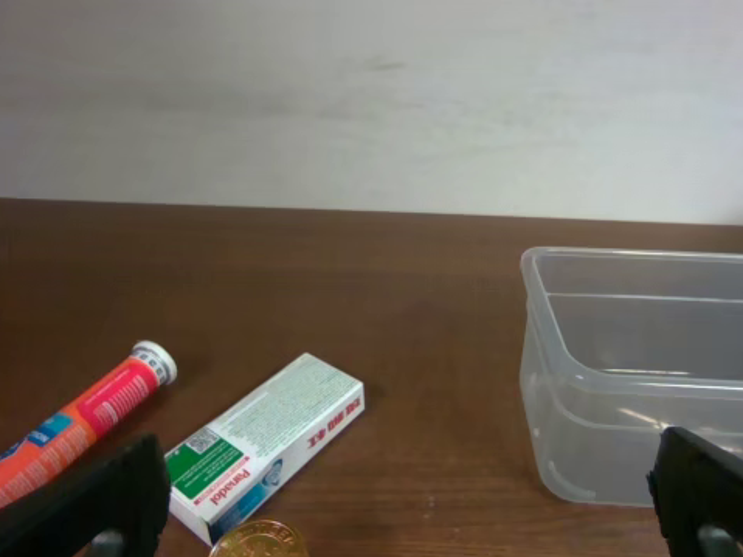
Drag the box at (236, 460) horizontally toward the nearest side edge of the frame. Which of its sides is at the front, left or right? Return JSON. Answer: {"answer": "left"}
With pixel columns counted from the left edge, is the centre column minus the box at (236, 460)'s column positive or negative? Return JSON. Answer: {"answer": "positive"}
